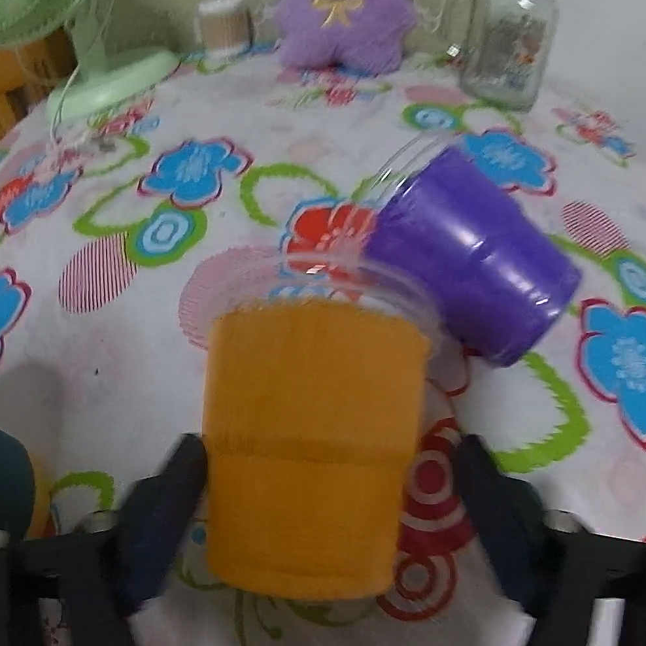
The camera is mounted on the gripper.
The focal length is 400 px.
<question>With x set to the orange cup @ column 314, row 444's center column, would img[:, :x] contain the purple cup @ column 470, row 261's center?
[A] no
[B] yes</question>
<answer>A</answer>
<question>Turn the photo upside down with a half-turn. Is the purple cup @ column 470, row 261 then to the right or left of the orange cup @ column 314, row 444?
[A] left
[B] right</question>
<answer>A</answer>
